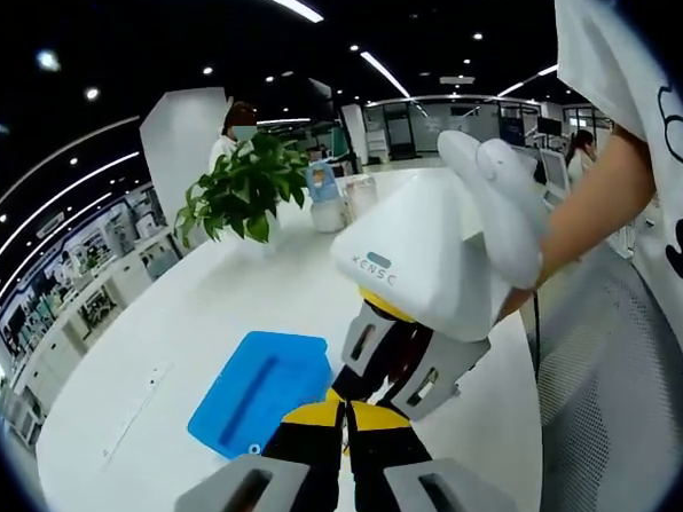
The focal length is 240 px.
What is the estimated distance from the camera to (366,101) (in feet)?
16.813

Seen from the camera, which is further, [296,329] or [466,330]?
[296,329]

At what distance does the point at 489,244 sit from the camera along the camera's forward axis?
0.203ft

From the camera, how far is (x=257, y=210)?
0.560 meters

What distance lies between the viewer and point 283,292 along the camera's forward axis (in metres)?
0.479

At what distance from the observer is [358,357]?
15.2 centimetres

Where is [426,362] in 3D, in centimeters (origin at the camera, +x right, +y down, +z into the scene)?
(4.7, 5.8, 11.8)

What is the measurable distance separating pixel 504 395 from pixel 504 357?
55 millimetres

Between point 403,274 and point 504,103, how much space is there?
6.421m

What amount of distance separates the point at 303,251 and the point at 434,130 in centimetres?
581.0

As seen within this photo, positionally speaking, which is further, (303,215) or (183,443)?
(303,215)

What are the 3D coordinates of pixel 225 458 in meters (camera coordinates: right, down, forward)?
(-0.142, 0.233, 0.183)

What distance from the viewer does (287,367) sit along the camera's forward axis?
30.0 centimetres

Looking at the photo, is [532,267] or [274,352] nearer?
[532,267]

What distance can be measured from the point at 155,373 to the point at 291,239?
536 millimetres

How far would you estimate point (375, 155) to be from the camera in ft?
19.053

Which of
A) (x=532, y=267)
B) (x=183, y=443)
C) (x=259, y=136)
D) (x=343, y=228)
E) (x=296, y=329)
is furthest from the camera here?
(x=343, y=228)

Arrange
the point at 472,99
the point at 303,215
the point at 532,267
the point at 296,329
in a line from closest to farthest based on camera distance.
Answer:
the point at 532,267 < the point at 296,329 < the point at 303,215 < the point at 472,99

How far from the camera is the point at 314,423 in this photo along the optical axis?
0.251 ft

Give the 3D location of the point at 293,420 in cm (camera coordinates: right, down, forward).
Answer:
(-1.9, 6.3, 7.6)

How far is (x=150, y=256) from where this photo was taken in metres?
3.018

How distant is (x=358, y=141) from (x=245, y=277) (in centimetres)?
600.5

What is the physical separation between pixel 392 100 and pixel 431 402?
6362 mm
